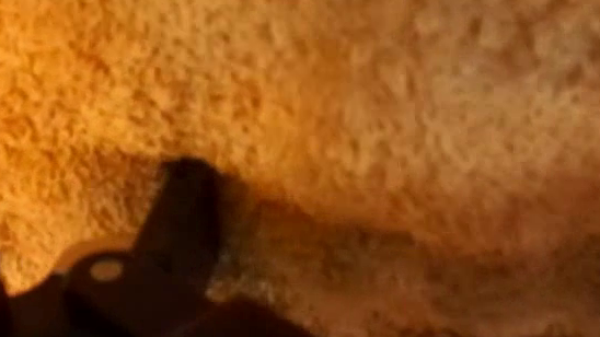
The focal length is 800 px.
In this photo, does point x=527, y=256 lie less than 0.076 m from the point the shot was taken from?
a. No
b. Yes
a
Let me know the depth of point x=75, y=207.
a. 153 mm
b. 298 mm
a
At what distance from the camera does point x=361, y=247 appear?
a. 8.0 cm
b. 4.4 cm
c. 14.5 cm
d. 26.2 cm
c
